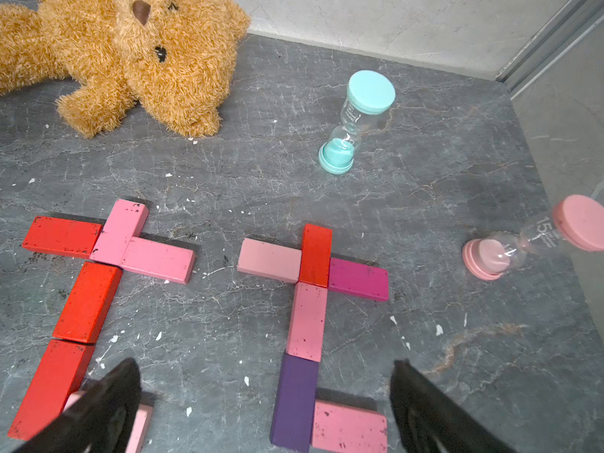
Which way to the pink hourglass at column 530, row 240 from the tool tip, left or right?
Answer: right
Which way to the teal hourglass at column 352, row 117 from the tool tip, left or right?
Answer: right
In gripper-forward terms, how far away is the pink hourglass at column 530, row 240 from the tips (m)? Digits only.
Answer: 0.136
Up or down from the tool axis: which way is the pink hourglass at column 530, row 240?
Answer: down
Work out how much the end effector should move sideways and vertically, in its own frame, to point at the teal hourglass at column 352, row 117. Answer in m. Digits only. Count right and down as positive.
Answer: [0.078, -0.067]
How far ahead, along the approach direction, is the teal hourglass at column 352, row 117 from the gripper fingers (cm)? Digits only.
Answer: 20.1
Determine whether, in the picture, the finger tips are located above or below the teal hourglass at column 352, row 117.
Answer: below
